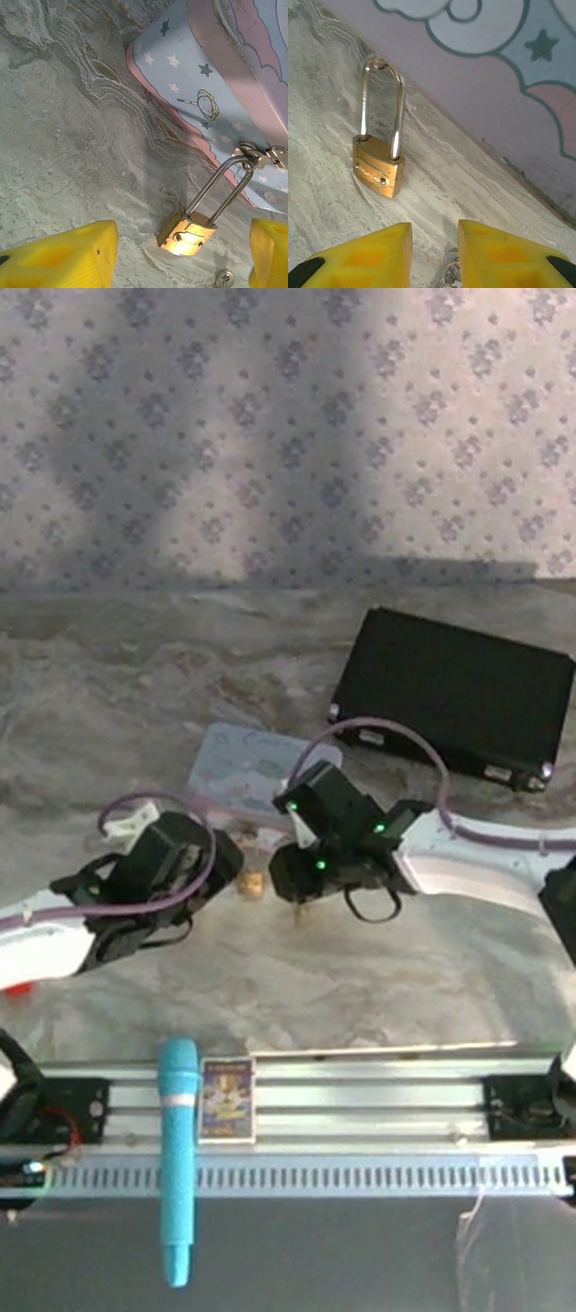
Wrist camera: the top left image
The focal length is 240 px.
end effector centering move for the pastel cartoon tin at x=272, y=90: 35 millimetres to the right; 51 millimetres up
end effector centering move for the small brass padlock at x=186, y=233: 2 millimetres to the right; 35 millimetres down
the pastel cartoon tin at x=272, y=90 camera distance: 92 millimetres
